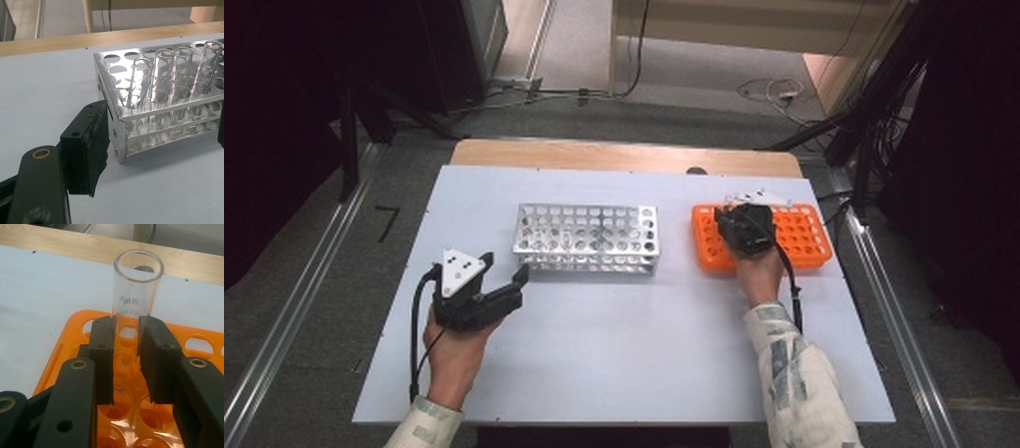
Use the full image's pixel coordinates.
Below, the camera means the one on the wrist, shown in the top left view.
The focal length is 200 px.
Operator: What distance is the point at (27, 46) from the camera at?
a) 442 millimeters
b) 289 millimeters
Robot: a
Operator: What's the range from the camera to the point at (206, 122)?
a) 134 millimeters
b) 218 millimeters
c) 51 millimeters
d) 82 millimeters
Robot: b
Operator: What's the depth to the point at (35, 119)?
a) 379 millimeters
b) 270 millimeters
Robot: b
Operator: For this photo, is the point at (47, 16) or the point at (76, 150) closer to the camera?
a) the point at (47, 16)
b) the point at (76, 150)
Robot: b
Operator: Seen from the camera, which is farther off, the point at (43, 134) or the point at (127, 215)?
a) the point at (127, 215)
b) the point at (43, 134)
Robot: b
